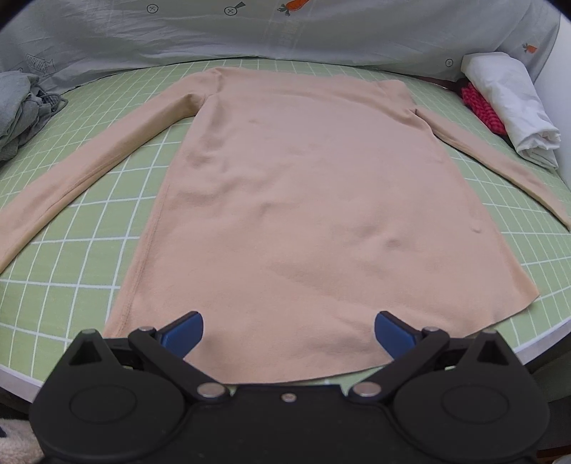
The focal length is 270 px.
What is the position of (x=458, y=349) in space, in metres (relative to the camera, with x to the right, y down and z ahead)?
(0.057, 0.035, 0.073)

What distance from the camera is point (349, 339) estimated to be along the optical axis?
165mm

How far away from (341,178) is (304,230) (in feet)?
0.263

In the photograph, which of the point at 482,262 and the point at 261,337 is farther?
the point at 482,262

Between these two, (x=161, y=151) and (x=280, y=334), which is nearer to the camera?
(x=280, y=334)

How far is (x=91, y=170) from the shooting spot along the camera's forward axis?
229 millimetres

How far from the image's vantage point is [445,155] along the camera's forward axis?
0.314 meters

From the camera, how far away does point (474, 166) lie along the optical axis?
332 millimetres

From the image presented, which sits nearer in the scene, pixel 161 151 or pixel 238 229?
pixel 238 229

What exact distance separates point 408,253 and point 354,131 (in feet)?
0.627

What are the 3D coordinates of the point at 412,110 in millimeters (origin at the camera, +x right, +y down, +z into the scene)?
(197, -223, 360)

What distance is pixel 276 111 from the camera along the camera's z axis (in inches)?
13.01

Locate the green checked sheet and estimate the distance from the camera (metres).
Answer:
(89, 257), 0.183 metres

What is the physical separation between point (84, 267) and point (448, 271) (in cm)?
31.6

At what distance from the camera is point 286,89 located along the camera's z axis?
0.376 metres

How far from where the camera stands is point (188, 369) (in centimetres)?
6.3

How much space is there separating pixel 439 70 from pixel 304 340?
787 mm

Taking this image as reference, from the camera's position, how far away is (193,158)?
0.806 ft
